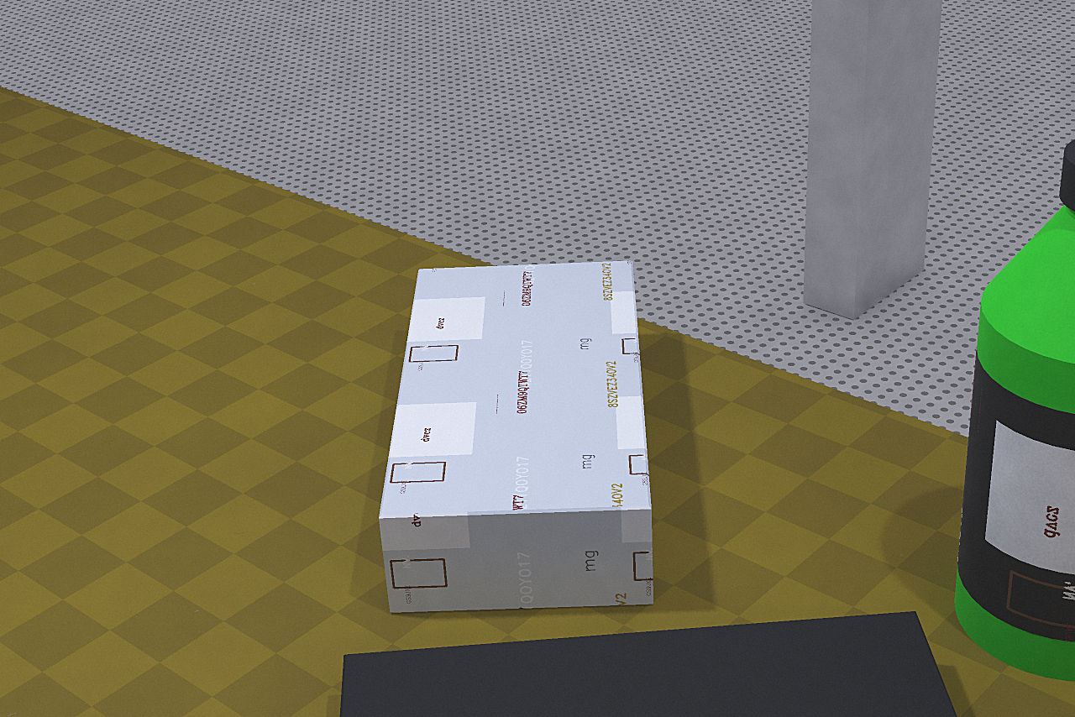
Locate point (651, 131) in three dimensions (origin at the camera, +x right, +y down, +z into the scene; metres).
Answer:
(0.200, -0.399, 3.022)

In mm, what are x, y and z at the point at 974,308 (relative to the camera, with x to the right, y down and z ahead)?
(613, -70, 2412)

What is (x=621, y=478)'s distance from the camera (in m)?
0.551

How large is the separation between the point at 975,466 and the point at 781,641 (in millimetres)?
78

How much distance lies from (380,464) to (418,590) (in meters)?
0.092

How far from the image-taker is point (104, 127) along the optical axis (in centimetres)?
94.1

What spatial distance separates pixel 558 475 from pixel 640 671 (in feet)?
0.263

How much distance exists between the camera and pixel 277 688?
531 millimetres

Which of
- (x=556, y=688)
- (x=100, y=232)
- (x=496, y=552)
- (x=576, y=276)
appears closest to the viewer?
(x=556, y=688)

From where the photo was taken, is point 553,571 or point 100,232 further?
point 100,232

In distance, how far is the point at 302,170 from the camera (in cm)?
295.1

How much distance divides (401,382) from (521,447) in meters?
0.063

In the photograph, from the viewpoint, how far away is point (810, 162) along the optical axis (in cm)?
233.2

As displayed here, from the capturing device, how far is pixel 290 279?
770 millimetres

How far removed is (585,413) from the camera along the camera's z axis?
0.586 meters

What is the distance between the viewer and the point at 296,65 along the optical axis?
3.402 metres

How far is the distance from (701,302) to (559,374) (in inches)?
73.78

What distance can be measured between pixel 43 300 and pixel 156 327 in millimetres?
64

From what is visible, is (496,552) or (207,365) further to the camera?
(207,365)

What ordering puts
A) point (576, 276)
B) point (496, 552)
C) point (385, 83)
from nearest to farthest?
point (496, 552) → point (576, 276) → point (385, 83)

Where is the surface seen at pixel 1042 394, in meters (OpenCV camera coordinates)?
(0.139, 0.010, 0.474)

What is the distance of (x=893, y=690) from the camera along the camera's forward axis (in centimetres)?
48.6

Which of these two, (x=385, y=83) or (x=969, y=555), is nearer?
(x=969, y=555)
